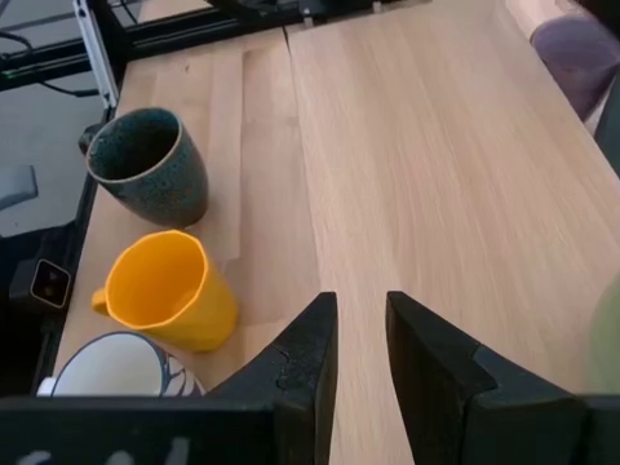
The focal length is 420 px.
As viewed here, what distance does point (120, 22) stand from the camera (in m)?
0.736

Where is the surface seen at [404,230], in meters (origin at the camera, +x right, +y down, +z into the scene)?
(0.061, -0.001, 0.268)

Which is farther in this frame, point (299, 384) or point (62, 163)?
point (62, 163)

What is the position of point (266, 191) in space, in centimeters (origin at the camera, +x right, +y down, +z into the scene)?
(-5.1, -4.8, 50.2)

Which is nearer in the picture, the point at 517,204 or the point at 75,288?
the point at 517,204

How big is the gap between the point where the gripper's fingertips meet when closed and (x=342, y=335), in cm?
13.8

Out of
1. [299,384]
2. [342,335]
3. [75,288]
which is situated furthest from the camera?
[75,288]

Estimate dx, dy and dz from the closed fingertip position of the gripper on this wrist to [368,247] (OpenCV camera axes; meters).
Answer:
(0.023, -0.010, 0.159)

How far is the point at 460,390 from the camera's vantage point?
63mm

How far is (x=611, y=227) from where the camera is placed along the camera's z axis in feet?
0.790

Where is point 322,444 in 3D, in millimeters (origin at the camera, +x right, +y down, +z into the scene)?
(2, 40, 78)

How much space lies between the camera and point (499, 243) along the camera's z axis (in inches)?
9.83

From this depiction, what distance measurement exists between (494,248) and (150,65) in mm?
647

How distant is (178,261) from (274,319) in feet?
0.348

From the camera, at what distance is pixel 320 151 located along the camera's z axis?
0.317 m

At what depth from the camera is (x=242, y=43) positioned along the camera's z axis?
26.79 inches

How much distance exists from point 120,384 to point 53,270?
0.221m

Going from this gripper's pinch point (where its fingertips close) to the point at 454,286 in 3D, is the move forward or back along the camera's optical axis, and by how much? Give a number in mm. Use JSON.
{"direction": "forward", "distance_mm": 134}

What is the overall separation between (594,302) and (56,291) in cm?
48.5

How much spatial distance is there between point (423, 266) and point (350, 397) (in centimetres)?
8.8

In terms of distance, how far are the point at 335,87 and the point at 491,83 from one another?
124 mm

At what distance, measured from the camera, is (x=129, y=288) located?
1.204ft

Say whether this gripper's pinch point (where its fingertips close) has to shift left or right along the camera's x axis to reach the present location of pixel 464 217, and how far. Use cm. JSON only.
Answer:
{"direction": "right", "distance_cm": 8.4}

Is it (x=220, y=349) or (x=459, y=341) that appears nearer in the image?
(x=459, y=341)

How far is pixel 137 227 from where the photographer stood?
1.674 feet

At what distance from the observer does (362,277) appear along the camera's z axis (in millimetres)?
257

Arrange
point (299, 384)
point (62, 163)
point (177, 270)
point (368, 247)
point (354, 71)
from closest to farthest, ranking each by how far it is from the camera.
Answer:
point (299, 384) < point (368, 247) < point (354, 71) < point (177, 270) < point (62, 163)
